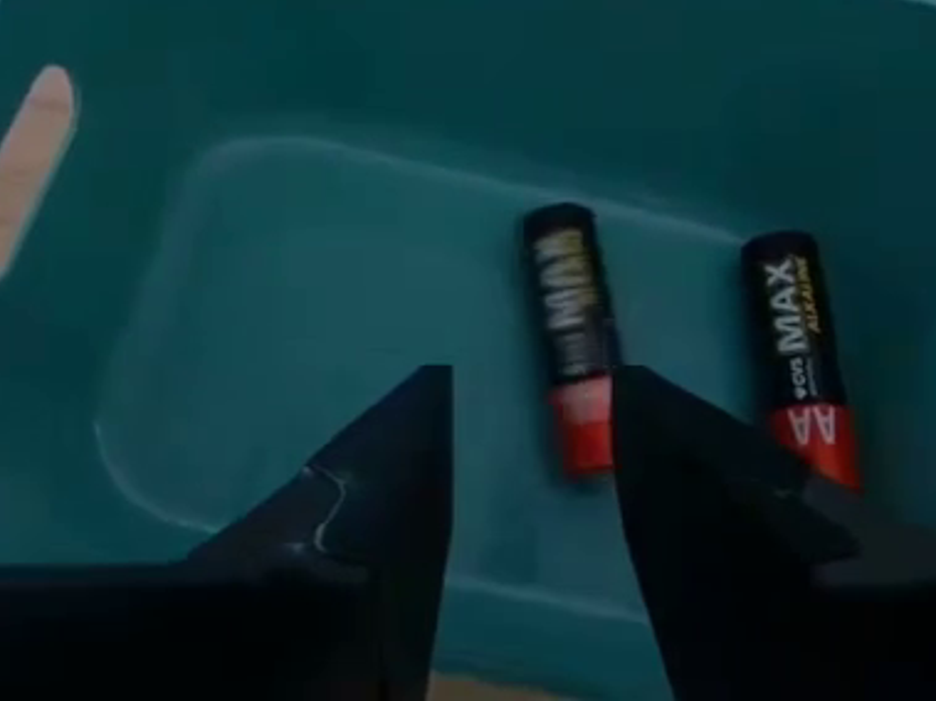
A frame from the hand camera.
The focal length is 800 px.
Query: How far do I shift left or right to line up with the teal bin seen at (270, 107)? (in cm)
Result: 4.7cm to the left, more or less.
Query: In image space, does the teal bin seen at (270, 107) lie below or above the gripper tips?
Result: In the photo, the teal bin seen at (270, 107) is above the gripper tips.
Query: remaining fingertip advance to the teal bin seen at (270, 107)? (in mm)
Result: Still 66mm.
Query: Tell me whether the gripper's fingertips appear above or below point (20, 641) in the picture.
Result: In the picture, the gripper's fingertips are above point (20, 641).
